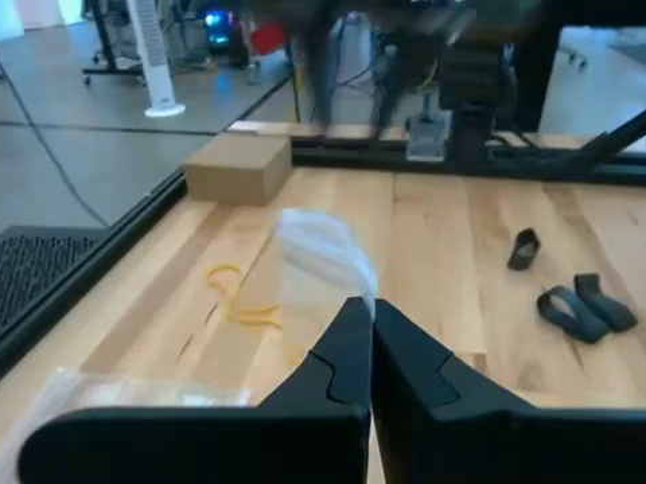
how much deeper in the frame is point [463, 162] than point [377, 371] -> approximately 50.5 cm
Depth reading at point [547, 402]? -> approximately 29.6 cm
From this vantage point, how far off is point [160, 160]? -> approximately 261.3 cm
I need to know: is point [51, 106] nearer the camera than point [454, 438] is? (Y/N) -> N
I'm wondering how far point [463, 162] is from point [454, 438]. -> approximately 58.1 cm
